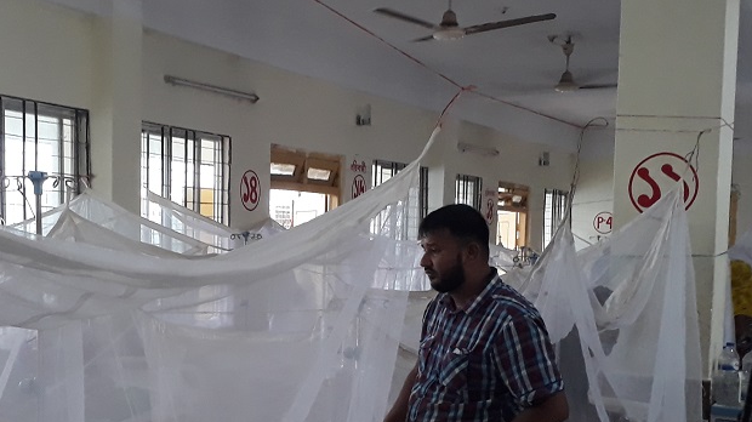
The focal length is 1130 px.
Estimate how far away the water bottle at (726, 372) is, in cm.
570.0
